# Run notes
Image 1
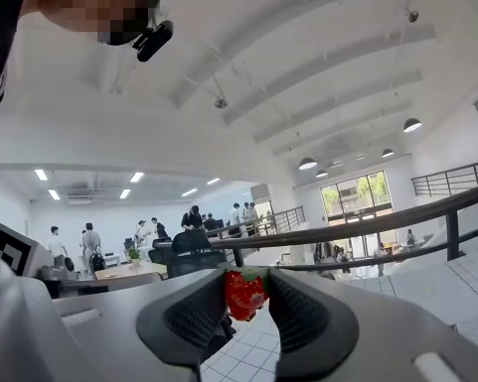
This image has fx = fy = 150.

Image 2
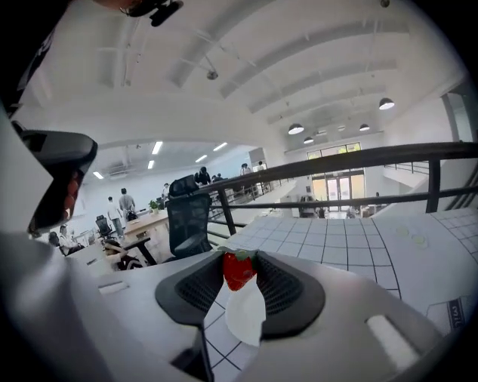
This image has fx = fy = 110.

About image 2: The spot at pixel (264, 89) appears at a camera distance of 2.9 m.
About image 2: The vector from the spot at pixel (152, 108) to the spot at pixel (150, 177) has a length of 5.2 m.
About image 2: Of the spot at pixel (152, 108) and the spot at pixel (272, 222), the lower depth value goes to the spot at pixel (272, 222).
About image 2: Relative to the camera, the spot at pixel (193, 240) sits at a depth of 0.6 m.
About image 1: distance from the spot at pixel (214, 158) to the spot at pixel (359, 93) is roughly 4.2 m
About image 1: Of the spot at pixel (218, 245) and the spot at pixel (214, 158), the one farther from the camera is the spot at pixel (214, 158).
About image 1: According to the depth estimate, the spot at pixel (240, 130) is 4.4 m from the camera.
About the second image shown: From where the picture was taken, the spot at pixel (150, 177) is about 5.6 m away.
